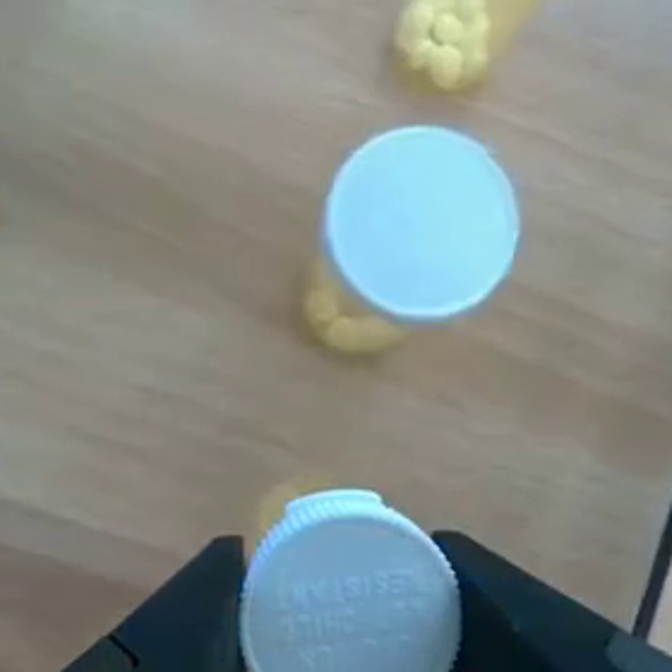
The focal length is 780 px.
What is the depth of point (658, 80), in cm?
16.9
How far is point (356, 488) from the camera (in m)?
0.165
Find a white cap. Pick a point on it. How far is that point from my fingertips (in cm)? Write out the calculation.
Where the fingertips would meet: at (347, 565), depth ~ 10.9 cm
White cap: at (418, 231), depth ~ 10.4 cm
Forward = object depth - fingertip depth = 10.4 - 10.9 = -0.5 cm
Right of the fingertips ~ 0.9 cm
Down from the fingertips ~ -4.6 cm
Total distance = sqrt(forward**2 + right**2 + down**2) = sqrt((-0.5)**2 + 0.9**2 + (-4.6)**2) = 4.7 cm
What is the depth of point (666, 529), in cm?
17.0
